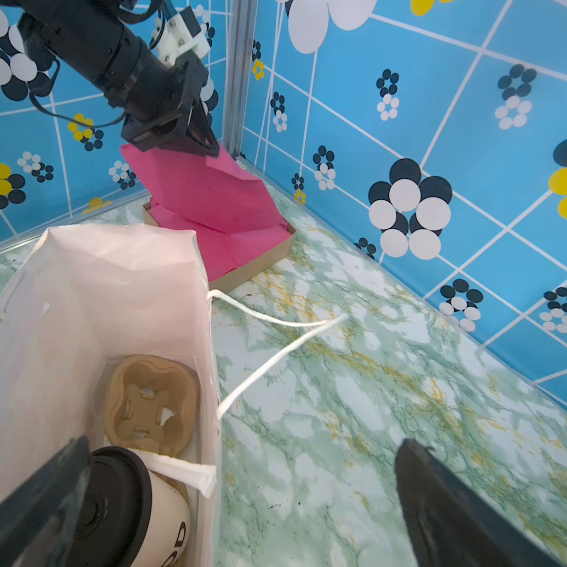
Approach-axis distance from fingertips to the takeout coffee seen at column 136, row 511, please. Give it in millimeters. 76
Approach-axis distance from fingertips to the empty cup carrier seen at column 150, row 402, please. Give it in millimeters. 235
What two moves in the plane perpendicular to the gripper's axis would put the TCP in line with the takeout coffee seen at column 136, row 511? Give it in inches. left 3.0, then down 6.6
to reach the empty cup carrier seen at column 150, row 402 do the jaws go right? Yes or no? no
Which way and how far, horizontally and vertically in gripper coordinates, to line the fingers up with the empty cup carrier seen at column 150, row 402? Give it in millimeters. left 113, then down 234
